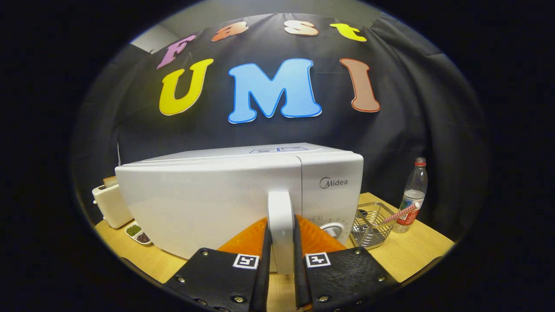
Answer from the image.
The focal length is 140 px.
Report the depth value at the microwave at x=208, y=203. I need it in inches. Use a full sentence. The range from the camera to the microwave at x=208, y=203 is 5.0 inches.
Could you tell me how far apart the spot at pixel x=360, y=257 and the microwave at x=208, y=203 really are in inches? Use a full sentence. Going straight from the spot at pixel x=360, y=257 to the microwave at x=208, y=203 covers 5.5 inches.
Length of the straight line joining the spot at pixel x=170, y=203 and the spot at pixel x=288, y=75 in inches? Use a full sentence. As the crow flies, the spot at pixel x=170, y=203 to the spot at pixel x=288, y=75 is 21.6 inches.
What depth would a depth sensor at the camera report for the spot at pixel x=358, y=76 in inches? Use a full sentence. The z-distance from the camera to the spot at pixel x=358, y=76 is 16.9 inches.
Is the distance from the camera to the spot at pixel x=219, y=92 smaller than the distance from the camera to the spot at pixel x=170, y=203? no
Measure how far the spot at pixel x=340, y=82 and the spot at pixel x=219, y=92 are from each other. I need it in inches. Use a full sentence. The distance separating the spot at pixel x=340, y=82 and the spot at pixel x=219, y=92 is roughly 18.3 inches.
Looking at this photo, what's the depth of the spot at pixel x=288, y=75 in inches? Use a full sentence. The spot at pixel x=288, y=75 is at a depth of 17.8 inches.
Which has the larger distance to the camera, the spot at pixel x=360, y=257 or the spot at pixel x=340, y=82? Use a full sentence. Of the spot at pixel x=360, y=257 and the spot at pixel x=340, y=82, the one sitting further away is the spot at pixel x=340, y=82.
